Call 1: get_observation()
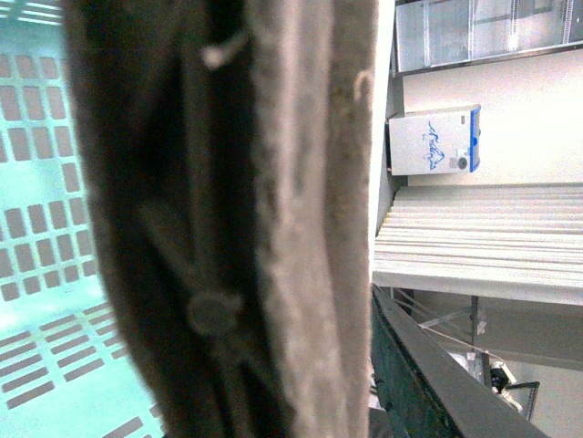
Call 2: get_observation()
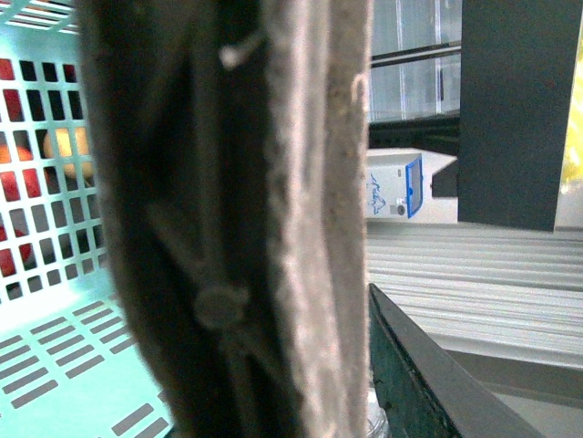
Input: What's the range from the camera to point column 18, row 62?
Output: 25.3 centimetres
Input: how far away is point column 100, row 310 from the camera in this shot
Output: 29.9 centimetres
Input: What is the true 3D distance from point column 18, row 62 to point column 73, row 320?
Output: 19.8 centimetres
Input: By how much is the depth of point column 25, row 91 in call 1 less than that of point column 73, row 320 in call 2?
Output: 4.8 centimetres
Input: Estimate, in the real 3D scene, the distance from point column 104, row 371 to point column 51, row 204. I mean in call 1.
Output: 12.9 centimetres
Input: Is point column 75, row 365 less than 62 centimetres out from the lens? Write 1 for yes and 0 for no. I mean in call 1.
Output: 1
